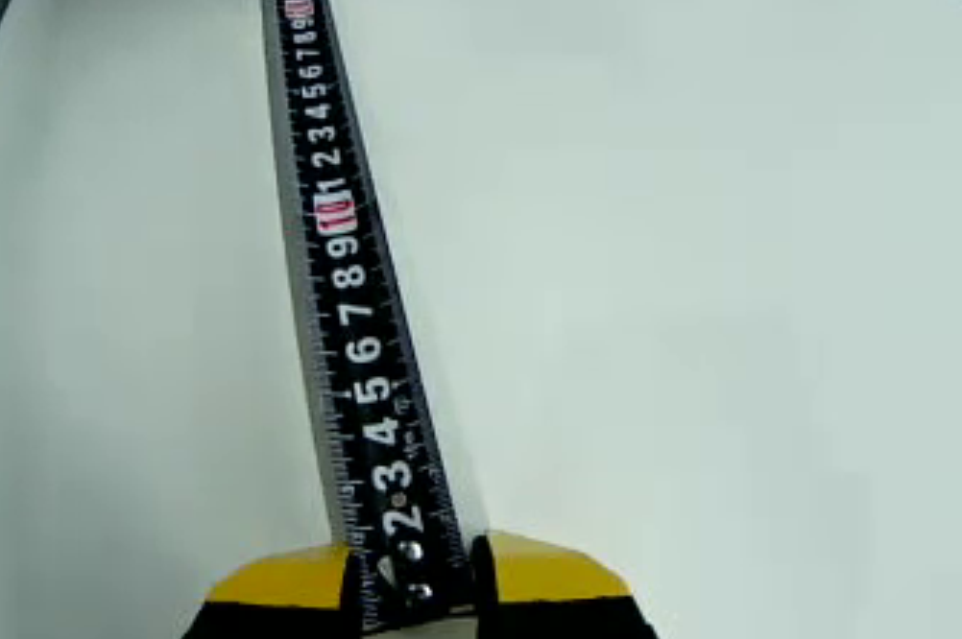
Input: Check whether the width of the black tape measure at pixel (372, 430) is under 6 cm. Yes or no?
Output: yes
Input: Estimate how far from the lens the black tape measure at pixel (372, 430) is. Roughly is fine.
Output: 0.13 m
